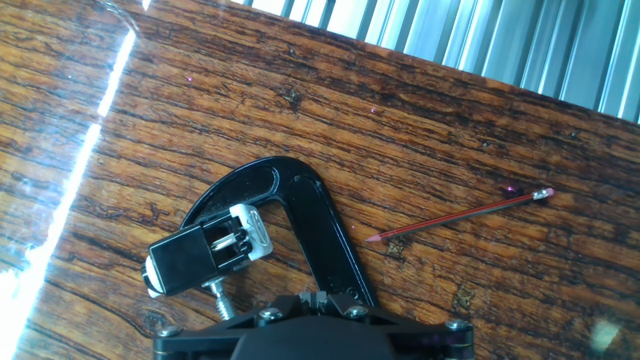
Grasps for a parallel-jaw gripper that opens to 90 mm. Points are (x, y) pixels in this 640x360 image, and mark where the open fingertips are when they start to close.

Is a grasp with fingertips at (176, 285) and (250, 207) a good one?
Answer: No

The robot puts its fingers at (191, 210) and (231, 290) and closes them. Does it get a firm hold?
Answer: Yes

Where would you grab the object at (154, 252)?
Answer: [[193, 214], [222, 289]]

